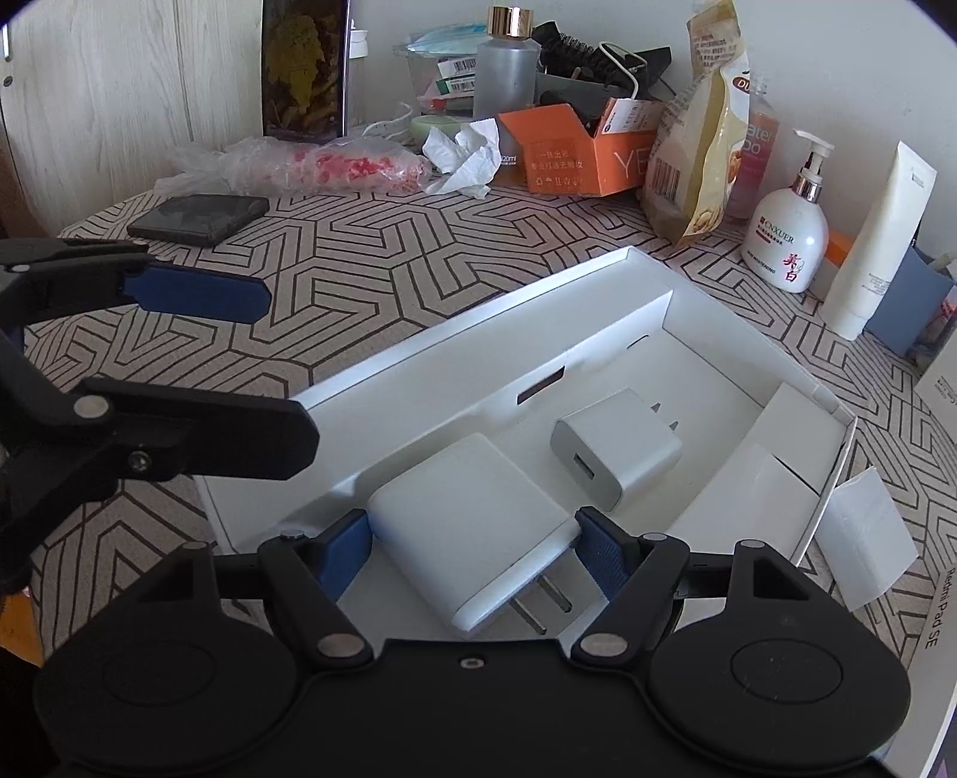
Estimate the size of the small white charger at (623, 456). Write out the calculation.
True size ≈ 4.2 cm
Opposite edges: (586, 407), (648, 488)
Apparent size = √((648 - 586)² + (488 - 407)²) = 102 px
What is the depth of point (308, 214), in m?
0.34
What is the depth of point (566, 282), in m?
0.22
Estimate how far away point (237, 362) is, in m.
0.22
